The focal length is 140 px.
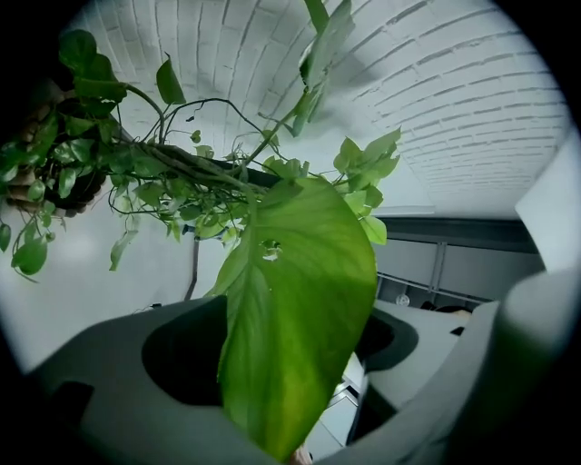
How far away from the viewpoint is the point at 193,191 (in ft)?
1.195

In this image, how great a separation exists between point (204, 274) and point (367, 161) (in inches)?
214.73

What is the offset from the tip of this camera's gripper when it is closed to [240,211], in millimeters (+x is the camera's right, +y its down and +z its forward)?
(-168, -117, 324)

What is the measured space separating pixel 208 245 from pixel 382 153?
5.101 metres

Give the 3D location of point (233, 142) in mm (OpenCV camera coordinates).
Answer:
(-333, -537, 714)

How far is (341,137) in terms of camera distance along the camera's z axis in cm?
57.7

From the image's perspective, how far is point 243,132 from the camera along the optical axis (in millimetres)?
636

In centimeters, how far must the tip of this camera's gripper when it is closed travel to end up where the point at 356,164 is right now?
49.7

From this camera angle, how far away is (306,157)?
32.08 inches

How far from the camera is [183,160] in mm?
301

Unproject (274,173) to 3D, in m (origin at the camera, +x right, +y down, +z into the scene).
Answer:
(-0.060, -0.245, 0.555)

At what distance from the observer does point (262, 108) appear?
466 millimetres

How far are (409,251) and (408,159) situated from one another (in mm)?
1641

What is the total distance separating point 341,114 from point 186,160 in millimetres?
587

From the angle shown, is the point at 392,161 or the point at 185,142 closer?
the point at 392,161

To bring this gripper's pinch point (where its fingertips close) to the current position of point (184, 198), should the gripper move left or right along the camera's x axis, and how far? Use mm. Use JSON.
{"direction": "left", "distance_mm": 256}

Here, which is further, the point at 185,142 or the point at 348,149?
the point at 185,142

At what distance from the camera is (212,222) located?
398mm

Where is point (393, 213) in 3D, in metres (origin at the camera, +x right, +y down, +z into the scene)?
(1.356, -0.215, 1.515)

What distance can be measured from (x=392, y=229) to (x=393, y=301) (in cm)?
125.4

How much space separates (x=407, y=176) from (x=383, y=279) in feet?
6.673

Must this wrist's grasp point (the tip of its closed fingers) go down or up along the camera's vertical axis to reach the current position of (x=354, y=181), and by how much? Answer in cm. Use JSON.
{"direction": "up", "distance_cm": 19.9}

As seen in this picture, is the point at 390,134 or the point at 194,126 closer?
the point at 390,134

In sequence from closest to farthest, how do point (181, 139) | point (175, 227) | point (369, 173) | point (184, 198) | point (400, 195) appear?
point (184, 198), point (369, 173), point (175, 227), point (181, 139), point (400, 195)

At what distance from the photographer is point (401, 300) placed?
1.558 meters

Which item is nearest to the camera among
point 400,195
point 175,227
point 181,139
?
point 175,227

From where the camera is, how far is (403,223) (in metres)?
1.940
